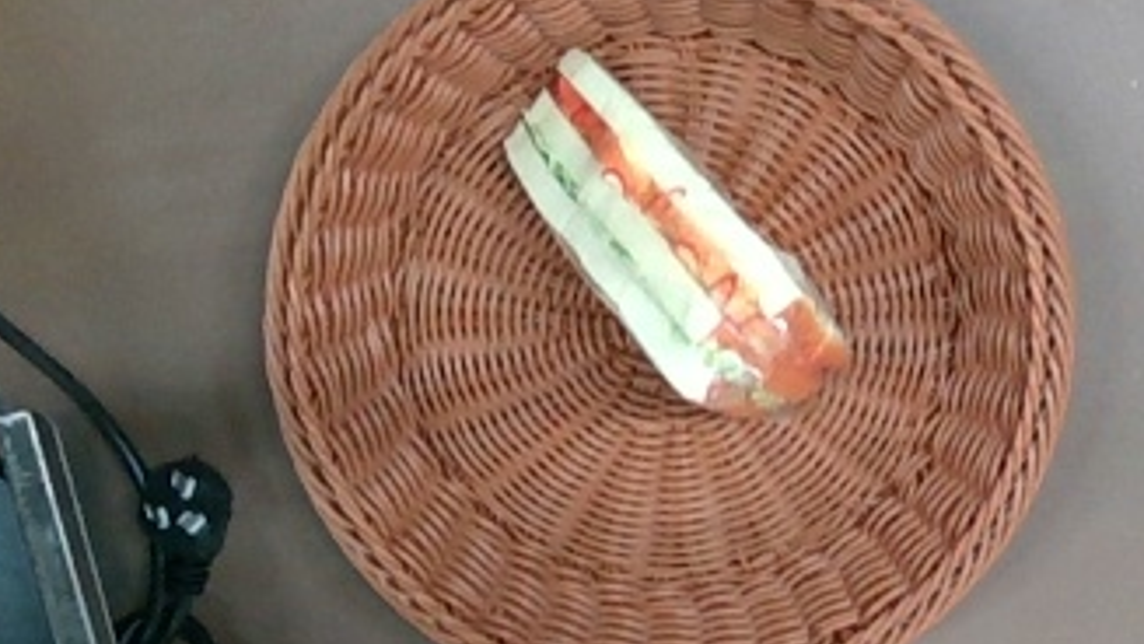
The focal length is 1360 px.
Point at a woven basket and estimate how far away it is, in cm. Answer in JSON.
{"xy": [627, 547], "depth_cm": 54.2}
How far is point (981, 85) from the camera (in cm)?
47.4
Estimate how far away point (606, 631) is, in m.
0.53
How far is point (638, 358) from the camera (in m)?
0.53
